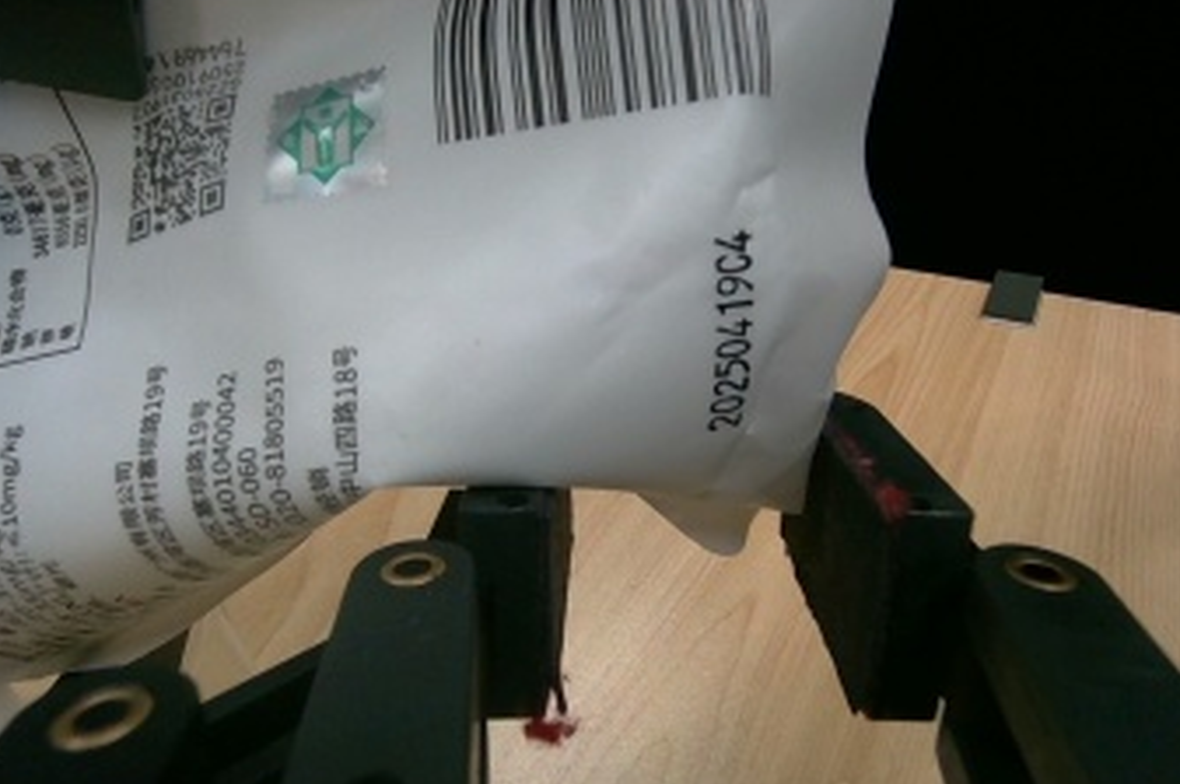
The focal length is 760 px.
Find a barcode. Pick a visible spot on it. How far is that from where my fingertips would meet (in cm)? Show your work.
Where the fingertips would meet: at (671, 457), depth ≈ 11.4 cm
Barcode: at (516, 29), depth ≈ 7.0 cm
Ahead = object depth - fingertip depth = 7.0 - 11.4 = -4.4 cm
Right of the fingertips ≈ -1.8 cm
Down from the fingertips ≈ -4.2 cm
Distance = √(ahead² + right² + down²) = √((-4.4)² + (-1.8)² + (-4.2)²) = 6.3 cm
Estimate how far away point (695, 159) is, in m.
0.065
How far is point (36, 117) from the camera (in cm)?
7.4
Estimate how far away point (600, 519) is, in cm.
24.5
